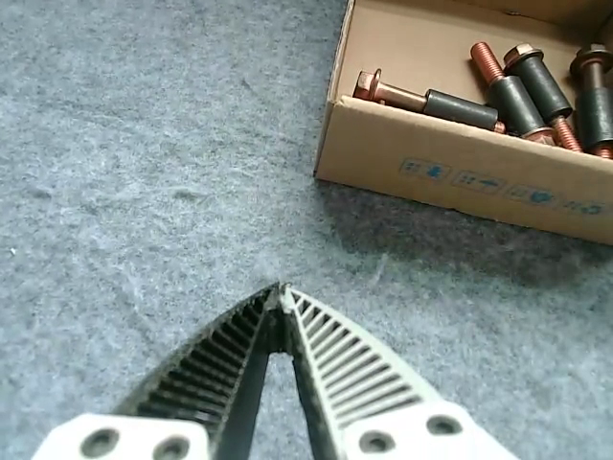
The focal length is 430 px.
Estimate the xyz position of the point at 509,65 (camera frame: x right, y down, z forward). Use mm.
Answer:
(104, -85, 223)

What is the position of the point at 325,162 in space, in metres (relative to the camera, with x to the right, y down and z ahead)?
(0.008, -0.029, 0.183)

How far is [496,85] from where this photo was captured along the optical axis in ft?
0.71

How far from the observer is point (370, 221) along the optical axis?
18.9 centimetres

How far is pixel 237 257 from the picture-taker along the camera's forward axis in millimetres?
177

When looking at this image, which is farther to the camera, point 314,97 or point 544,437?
point 314,97

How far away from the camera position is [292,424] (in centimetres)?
15.2

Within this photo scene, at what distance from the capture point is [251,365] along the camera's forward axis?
0.10 meters

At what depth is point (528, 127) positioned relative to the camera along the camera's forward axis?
198 mm

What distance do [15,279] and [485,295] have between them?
0.19 m

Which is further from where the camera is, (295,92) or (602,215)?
(295,92)

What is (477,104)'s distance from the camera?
0.20m

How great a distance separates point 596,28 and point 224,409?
288 millimetres

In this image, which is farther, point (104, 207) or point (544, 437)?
point (104, 207)

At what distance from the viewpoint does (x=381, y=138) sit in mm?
162

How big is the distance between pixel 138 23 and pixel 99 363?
17.2 cm

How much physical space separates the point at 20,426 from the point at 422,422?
0.14 metres
